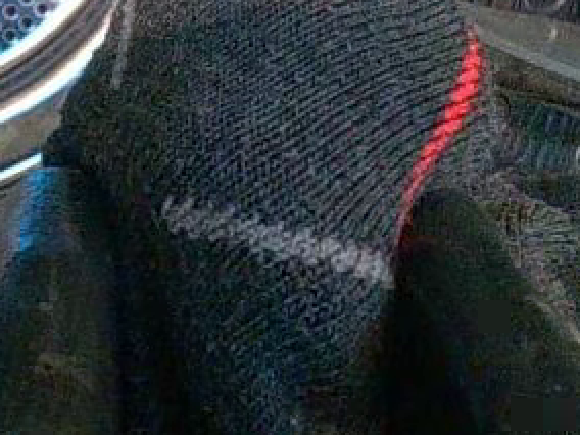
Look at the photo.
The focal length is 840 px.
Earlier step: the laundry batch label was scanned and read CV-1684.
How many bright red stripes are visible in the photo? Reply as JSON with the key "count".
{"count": 1}

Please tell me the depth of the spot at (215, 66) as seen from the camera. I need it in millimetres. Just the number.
72

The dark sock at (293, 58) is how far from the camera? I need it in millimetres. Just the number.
73

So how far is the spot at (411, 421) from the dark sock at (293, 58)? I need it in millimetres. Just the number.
32

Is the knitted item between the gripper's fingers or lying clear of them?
Between the fingers

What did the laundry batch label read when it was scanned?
CV-1684

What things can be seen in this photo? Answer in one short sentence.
A dark knitted fabric item with red and grey markings, two dark gripper fingers, more dark fabric and a shiny curved metal rim.

